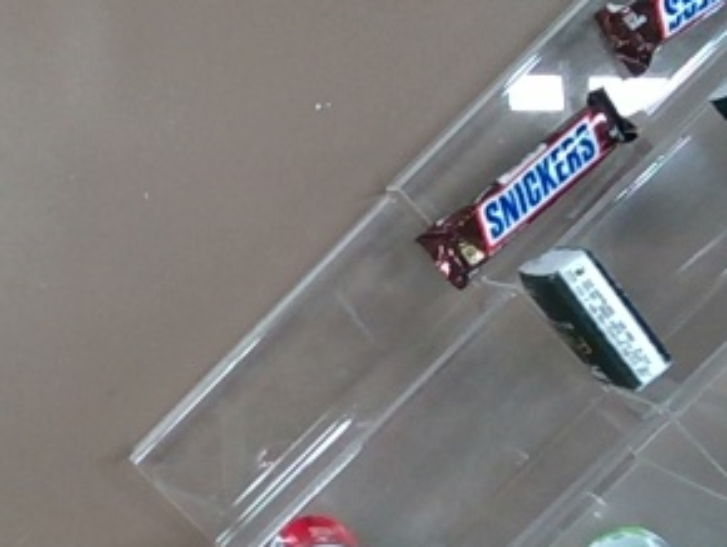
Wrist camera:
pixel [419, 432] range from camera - 623 mm
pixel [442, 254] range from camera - 560 mm
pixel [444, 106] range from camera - 635 mm
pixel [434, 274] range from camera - 632 mm
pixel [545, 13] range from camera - 644 mm
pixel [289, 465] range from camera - 616 mm
